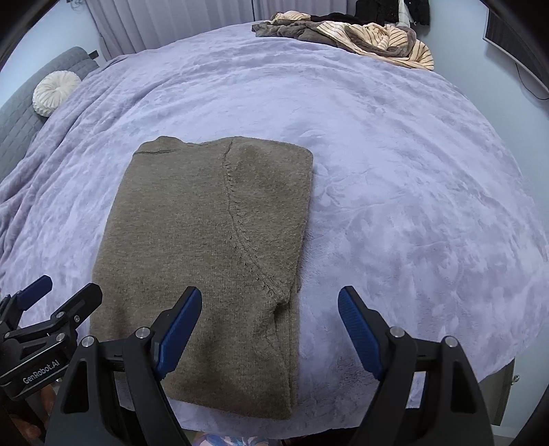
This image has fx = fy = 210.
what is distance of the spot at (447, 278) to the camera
15.0cm
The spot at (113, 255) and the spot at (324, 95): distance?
40.7cm
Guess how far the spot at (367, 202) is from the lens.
20.3cm
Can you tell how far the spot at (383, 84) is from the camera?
31.5cm
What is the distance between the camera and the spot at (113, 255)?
16.4cm
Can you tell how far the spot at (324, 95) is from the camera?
31.9cm
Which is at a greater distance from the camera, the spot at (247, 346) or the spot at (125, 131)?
the spot at (125, 131)
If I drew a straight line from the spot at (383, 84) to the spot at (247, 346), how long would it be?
50.8cm
